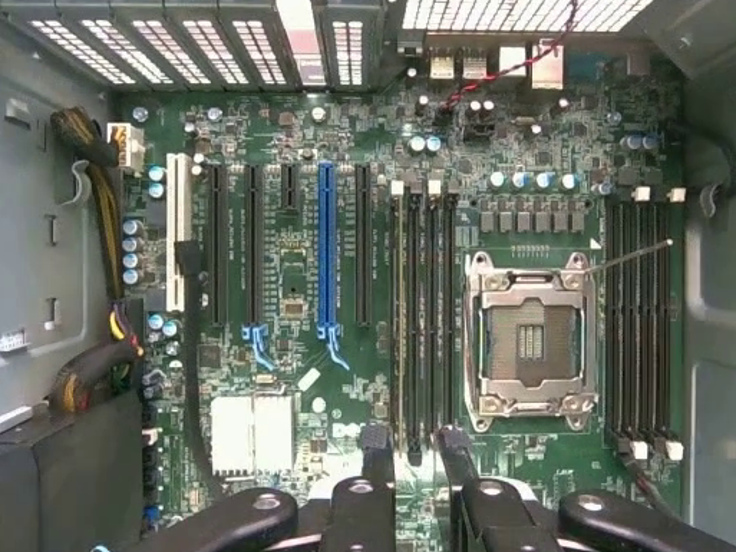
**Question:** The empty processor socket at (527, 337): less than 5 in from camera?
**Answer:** No

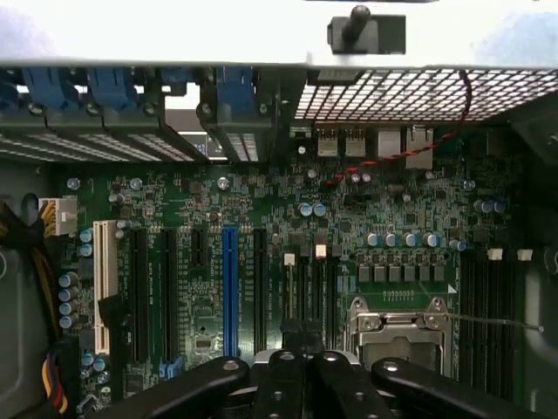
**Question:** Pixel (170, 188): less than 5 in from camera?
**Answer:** No

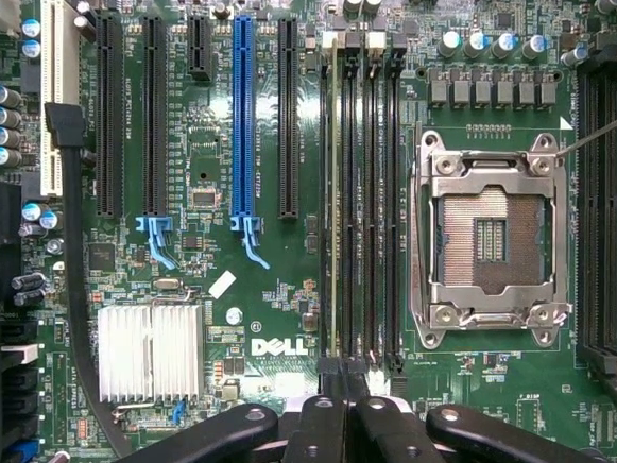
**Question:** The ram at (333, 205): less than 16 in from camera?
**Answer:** Yes

